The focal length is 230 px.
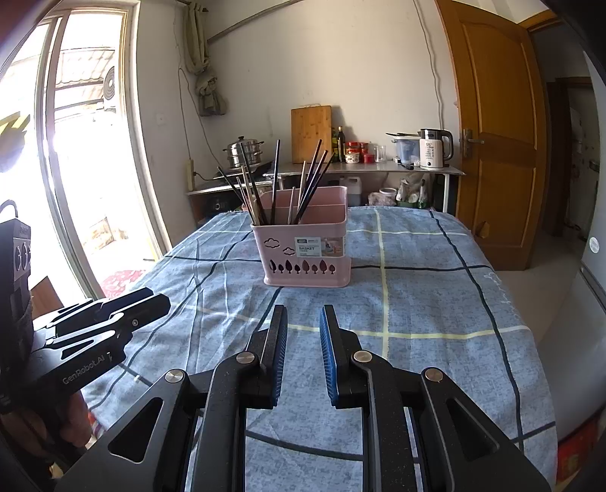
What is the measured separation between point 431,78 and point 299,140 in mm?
1142

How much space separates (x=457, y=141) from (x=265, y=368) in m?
1.714

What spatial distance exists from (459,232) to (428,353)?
0.385 metres

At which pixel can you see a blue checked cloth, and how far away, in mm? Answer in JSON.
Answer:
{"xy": [436, 295], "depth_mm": 304}

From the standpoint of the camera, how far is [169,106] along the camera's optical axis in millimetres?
1211

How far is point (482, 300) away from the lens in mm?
270

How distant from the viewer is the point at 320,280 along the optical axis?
37.3 centimetres

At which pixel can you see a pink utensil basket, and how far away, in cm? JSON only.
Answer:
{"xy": [307, 253], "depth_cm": 35.6}

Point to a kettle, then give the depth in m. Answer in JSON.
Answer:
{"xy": [434, 147], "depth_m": 1.022}

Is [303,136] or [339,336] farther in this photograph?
[303,136]

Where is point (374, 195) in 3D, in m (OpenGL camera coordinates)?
(0.519, 0.414, -1.567)

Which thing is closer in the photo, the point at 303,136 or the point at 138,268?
the point at 303,136

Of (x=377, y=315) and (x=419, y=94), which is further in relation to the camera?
(x=419, y=94)

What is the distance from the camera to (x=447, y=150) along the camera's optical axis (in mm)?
1032

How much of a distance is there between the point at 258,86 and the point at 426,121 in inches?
51.60

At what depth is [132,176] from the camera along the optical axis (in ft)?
3.956

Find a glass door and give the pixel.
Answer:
(83, 181)

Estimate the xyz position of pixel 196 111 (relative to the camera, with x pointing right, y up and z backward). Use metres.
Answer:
(-0.835, 1.130, -1.454)

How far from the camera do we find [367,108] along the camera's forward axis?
1.389 metres

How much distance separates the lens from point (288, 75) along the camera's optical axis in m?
1.391

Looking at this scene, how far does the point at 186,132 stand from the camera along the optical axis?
1.413 metres
